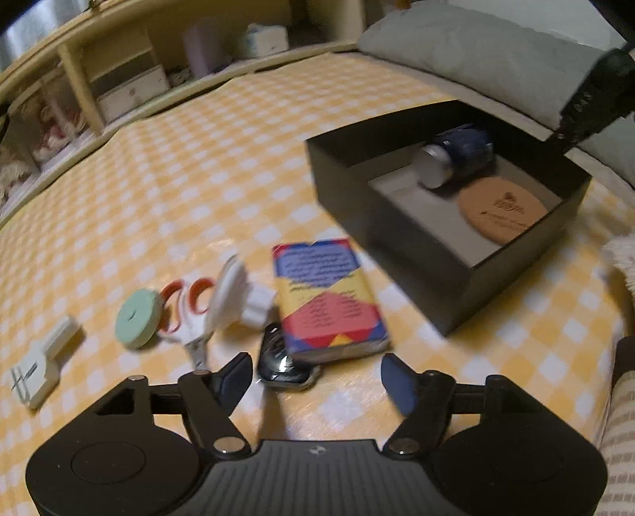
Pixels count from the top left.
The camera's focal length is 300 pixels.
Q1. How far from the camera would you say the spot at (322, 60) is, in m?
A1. From the viewpoint of this photo, the spot at (322, 60) is 0.522 metres away.

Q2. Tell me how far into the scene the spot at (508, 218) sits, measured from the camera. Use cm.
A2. Along the camera's viewing axis, the spot at (508, 218) is 21.7 centimetres out.

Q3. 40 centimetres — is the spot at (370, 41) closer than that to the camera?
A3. No.

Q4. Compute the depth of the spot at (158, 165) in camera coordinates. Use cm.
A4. The z-distance from the camera to the spot at (158, 165) is 34.5 centimetres.

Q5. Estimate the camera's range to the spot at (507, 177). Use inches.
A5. Measured from the camera, the spot at (507, 177) is 9.9 inches away.

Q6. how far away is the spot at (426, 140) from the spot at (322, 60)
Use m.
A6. The vector from the spot at (322, 60) to the spot at (426, 140) has a length of 0.446 metres.

